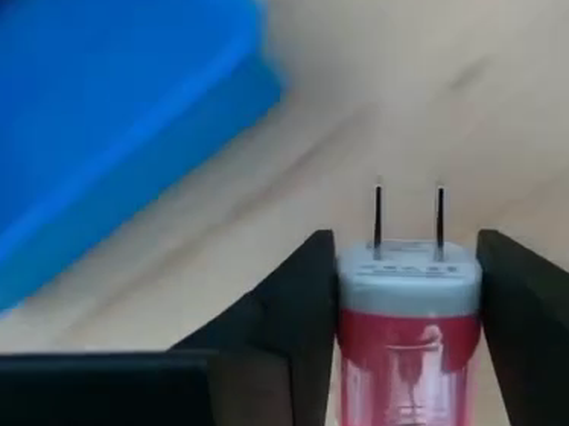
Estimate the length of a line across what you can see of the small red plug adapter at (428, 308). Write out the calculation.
Real size ≈ 2.5 cm
Opposite edges: (341, 308), (478, 308)
Size in pixels = 478 - 341 = 137 px
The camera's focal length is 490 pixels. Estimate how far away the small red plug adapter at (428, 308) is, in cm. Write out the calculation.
Distance = focal length · real size / size in pixels = 490 · 2.5 / 137 = 8.9 cm
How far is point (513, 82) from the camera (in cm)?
13.5
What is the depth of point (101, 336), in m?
0.157
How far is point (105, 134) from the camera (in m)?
0.162
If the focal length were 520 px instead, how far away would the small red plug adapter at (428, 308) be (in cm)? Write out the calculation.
Distance = focal length · real size / size in pixels = 520 · 2.5 / 137 = 9.5 cm
